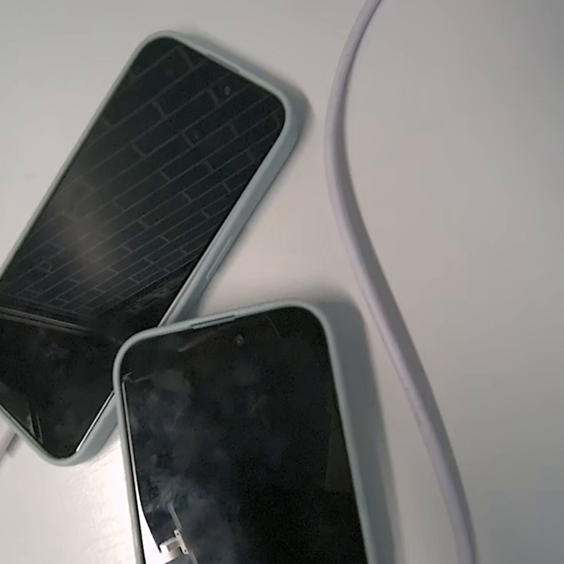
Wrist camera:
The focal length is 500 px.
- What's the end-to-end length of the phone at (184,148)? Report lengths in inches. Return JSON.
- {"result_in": 6}
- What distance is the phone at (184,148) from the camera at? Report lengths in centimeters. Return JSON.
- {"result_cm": 19}
